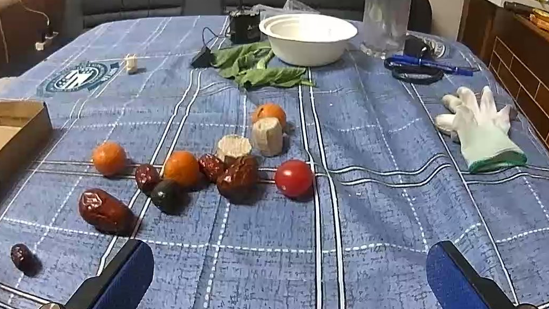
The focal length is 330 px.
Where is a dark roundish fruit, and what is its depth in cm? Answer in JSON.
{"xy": [167, 193], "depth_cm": 23.6}
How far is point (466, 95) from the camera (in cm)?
36.9
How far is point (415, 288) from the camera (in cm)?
18.6
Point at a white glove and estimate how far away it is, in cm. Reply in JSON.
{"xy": [480, 123], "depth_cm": 30.7}
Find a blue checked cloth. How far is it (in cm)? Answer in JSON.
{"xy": [343, 271], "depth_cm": 20.2}
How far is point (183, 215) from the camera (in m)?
0.239
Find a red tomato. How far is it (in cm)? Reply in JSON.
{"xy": [294, 177], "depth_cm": 24.8}
